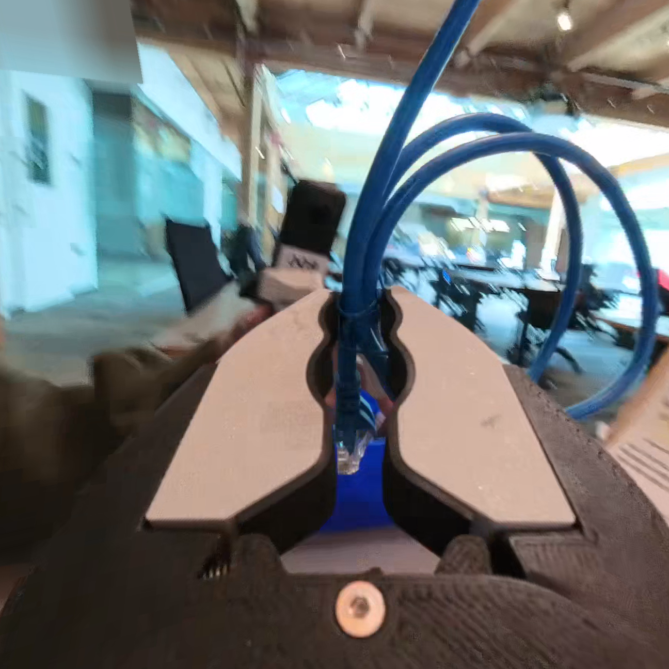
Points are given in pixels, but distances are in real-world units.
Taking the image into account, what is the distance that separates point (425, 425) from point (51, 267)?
541.1 cm

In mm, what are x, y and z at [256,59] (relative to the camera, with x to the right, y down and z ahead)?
(-885, -3243, 4834)

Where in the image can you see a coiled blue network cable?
[400,156]

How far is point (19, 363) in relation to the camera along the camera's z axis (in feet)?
9.491

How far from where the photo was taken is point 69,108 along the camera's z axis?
461.5 cm

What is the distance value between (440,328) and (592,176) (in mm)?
88

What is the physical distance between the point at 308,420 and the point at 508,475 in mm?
37

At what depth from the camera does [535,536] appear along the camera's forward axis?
6.1 cm

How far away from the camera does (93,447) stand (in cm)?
36.2

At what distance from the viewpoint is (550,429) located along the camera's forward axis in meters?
0.077

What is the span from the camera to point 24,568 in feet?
1.168

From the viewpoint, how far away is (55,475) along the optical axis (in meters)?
0.352

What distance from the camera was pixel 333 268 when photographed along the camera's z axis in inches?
134.78

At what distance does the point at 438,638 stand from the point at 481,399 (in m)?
0.046

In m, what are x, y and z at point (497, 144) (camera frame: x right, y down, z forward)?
(0.046, -0.053, 0.111)
